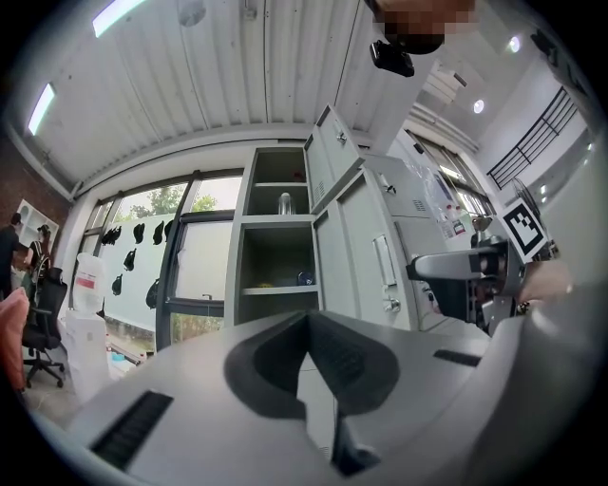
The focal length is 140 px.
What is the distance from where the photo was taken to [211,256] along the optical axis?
44.35 inches

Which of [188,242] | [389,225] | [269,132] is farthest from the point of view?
[269,132]

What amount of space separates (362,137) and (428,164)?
3.992ft

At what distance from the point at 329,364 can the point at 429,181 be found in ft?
4.15

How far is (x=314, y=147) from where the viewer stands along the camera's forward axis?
55.3 centimetres

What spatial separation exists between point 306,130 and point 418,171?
117.5 cm

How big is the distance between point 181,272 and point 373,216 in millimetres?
1485

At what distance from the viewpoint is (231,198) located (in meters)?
1.41

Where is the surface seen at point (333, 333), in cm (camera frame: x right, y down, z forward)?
(1.7, 5.3, 7.4)

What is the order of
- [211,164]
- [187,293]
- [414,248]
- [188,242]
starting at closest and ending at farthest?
[414,248] < [187,293] < [188,242] < [211,164]

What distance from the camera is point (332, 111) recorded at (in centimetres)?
44.8

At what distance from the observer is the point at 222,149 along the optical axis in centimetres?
126.8

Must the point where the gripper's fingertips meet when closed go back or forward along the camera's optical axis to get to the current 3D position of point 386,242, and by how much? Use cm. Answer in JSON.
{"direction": "forward", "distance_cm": 13.2}

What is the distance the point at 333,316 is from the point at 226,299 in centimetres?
37.7

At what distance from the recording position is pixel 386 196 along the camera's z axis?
575 mm

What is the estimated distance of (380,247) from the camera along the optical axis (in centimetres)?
25.3

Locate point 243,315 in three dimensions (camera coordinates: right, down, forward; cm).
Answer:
(-19.1, 23.1, 40.4)

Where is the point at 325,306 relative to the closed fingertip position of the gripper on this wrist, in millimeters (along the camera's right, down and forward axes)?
(51, 126, 273)

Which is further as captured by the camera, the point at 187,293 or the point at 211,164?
the point at 211,164

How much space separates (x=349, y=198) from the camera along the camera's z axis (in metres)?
0.35

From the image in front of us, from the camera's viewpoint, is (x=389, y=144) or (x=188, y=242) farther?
(x=389, y=144)

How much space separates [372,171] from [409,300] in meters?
0.66

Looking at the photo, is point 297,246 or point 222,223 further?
point 222,223

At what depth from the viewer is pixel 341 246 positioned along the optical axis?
34.6 cm

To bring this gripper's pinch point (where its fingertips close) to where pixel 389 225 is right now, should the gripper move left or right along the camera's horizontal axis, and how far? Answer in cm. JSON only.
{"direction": "right", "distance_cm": 14.8}

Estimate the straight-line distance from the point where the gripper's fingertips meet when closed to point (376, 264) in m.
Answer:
0.20

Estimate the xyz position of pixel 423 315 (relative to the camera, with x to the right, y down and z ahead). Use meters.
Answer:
(0.402, 0.248, 0.371)
